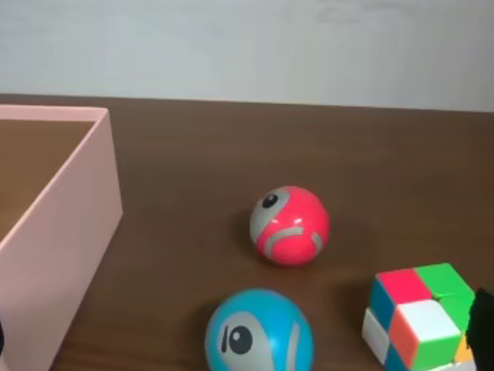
<question>Which way, and how far, should the hand shift sideways to be centered on the red ball near [290, 225]?
A: 5 centimeters to the left
B: 5 centimeters to the right</question>
<answer>B</answer>
<question>how far to the colour cube from gripper tips in each direction
A: 10 centimeters to the left, 12 centimeters up, 11 centimeters forward
B: 10 centimeters to the right, 12 centimeters up, 11 centimeters forward
C: 10 centimeters to the right, 12 centimeters down, 11 centimeters forward
D: 10 centimeters to the left, 12 centimeters down, 11 centimeters forward</question>
<answer>C</answer>
<question>Is the container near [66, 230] right of the gripper or left of it?
A: left
B: right</question>
<answer>A</answer>
<question>What's the left-right, up-down, front-back correction to get the jaws on the blue ball near [259, 344]?
A: 2 centimeters to the right, 12 centimeters up, 10 centimeters forward
B: 2 centimeters to the right, 12 centimeters down, 10 centimeters forward</question>
<answer>B</answer>
